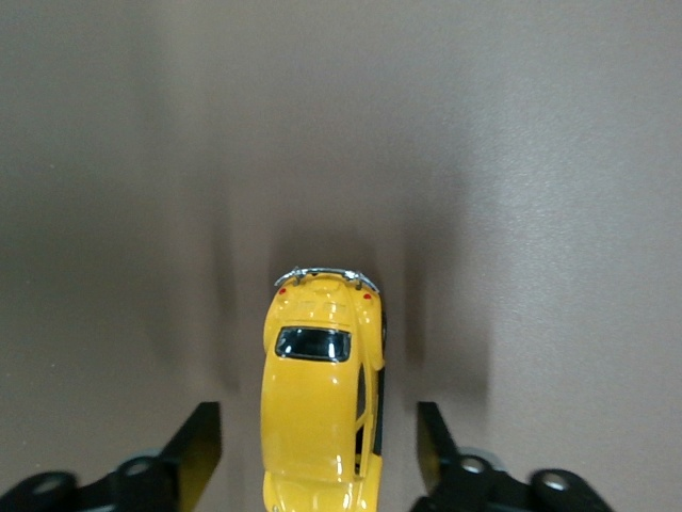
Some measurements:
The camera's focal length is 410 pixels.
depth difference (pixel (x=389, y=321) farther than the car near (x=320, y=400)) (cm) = 2.7
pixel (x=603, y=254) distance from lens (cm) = 14.8
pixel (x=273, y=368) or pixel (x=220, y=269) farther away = pixel (x=220, y=269)
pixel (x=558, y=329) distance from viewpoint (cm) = 15.5
